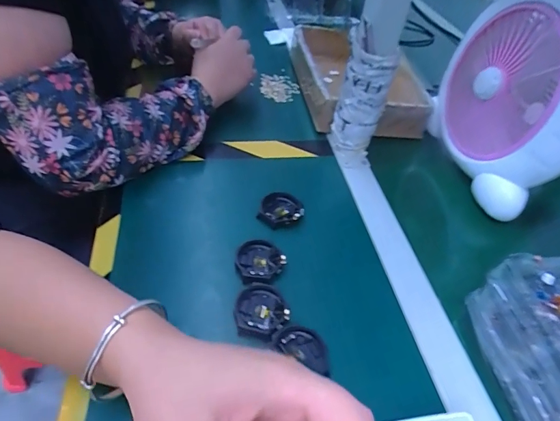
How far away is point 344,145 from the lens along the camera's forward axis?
0.529 meters

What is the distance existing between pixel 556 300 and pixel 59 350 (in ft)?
1.234

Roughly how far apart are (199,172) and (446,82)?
0.396 metres

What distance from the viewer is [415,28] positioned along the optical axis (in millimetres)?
865

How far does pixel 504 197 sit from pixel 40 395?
111.5 centimetres

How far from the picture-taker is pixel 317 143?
1.841 feet

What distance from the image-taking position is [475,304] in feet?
1.191

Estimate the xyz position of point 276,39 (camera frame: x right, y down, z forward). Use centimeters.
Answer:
(-0.7, -36.1, 81.0)

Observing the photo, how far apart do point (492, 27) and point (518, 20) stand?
0.040 metres

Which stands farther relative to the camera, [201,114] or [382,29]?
[201,114]

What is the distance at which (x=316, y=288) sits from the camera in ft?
1.380

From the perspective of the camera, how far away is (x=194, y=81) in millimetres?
508

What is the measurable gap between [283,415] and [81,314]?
0.141 meters

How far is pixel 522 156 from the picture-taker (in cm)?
43.9

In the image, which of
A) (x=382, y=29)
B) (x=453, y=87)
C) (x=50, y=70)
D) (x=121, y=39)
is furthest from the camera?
(x=121, y=39)

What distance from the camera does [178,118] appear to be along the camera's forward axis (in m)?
0.489

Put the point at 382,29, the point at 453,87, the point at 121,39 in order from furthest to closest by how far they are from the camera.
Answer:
the point at 121,39, the point at 453,87, the point at 382,29

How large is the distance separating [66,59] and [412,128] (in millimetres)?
468

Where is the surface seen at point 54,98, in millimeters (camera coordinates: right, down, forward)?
(-216, -107, 365)

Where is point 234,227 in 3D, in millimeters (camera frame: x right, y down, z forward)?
(-51, 19, 429)

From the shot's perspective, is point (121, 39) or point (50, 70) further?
point (121, 39)

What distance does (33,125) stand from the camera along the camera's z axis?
363 millimetres

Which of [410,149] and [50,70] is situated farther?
[410,149]
